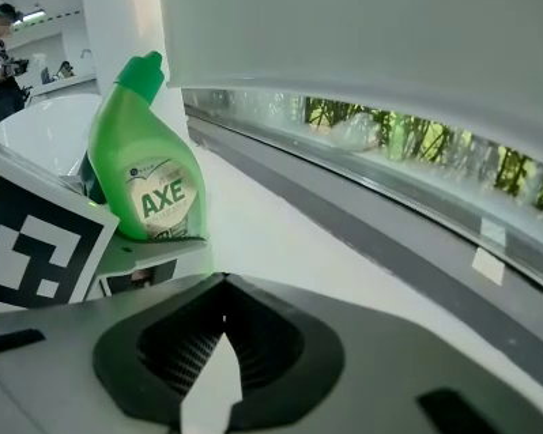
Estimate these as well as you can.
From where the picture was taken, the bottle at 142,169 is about 13 centimetres away.
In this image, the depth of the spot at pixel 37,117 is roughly 47 centimetres.
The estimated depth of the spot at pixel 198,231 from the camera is 21 centimetres.
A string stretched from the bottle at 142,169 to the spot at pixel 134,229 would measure 5 centimetres.
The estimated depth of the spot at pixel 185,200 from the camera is 17 centimetres.
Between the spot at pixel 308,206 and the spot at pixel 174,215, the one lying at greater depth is the spot at pixel 308,206.
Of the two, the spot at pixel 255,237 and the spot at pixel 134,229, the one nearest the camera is the spot at pixel 134,229.
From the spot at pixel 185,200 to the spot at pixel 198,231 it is 4 centimetres.
